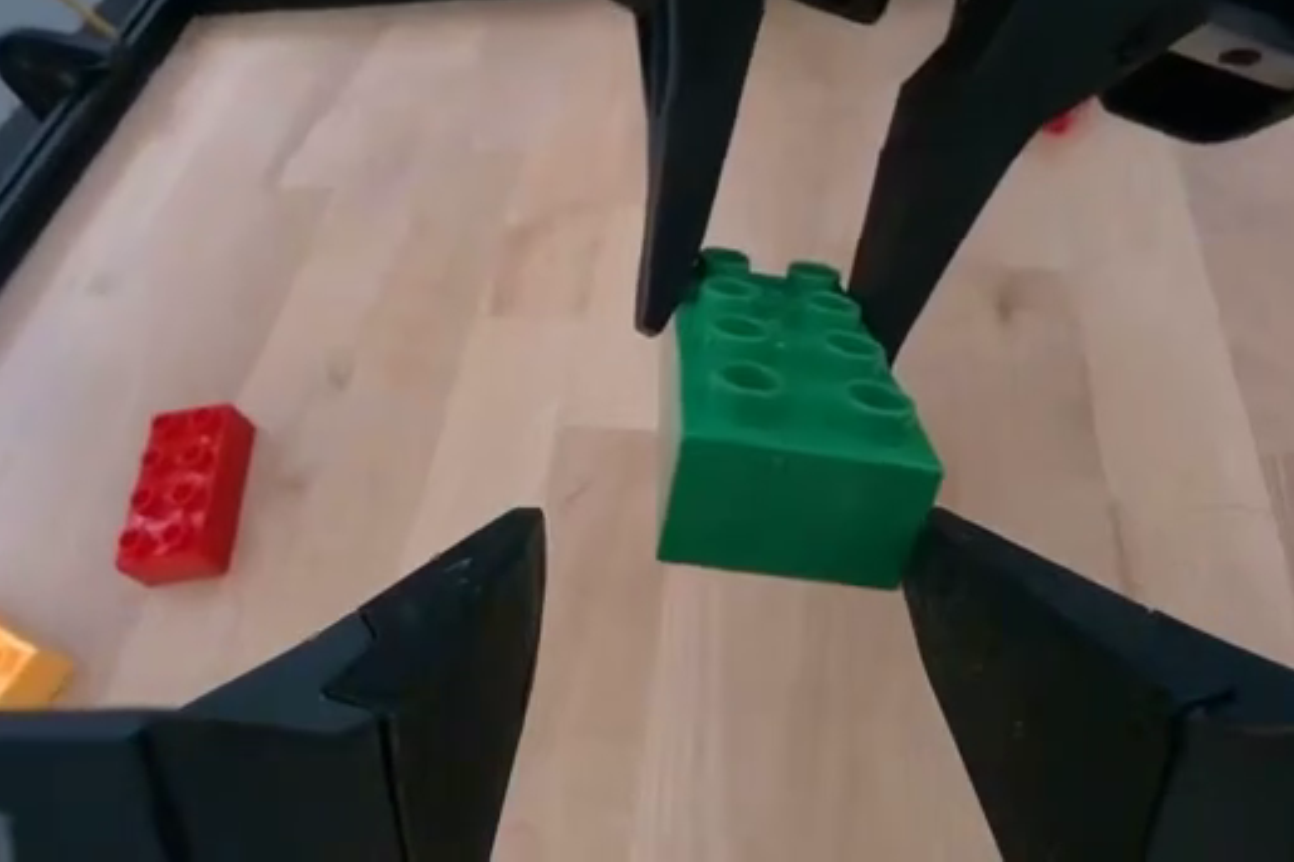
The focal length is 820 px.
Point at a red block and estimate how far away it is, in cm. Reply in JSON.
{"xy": [174, 546], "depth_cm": 28.1}
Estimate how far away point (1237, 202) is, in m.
0.318
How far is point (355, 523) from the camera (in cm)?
30.1
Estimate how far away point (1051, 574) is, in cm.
8.3
